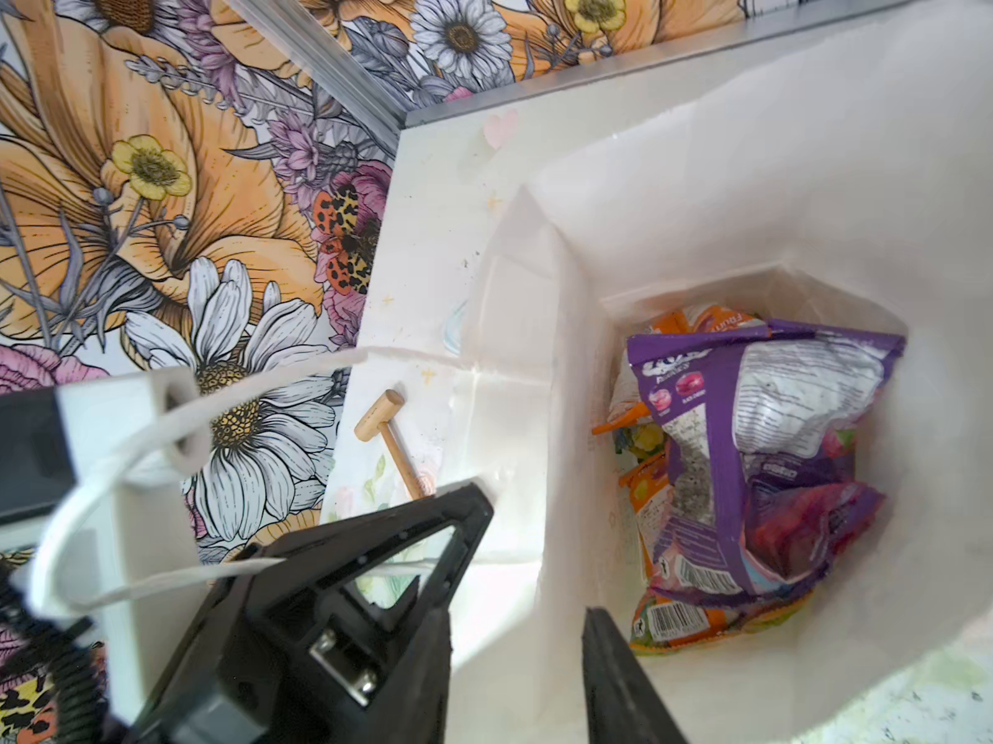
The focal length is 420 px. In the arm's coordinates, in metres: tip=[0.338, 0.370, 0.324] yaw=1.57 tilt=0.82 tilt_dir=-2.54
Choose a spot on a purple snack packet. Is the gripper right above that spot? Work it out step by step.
Purple snack packet: pixel (756, 398)
Going straight down, the gripper lands at: (663, 540)
Error right in the picture ~ 0.052 m
Error up in the picture ~ 0.064 m
Picture right, in the arm's axes = (cos(yaw), sin(yaw)) = (cos(1.57), sin(1.57)) = (0.001, 1.000)
Picture up, in the arm's axes = (-sin(yaw), cos(yaw)) = (-1.000, 0.001)
Move = error right * picture right + error up * picture up = 0.052 * (0.001, 1.000) + 0.064 * (-1.000, 0.001) = (-0.064, 0.052) m
New position = tip + move = (0.338, 0.370) + (-0.064, 0.052) = (0.274, 0.422) m
Length of the move = sqrt((-0.064)**2 + 0.052**2) = 0.082 m
Lined up (within 0.02 m)? 0.082 >= 0.02, so no
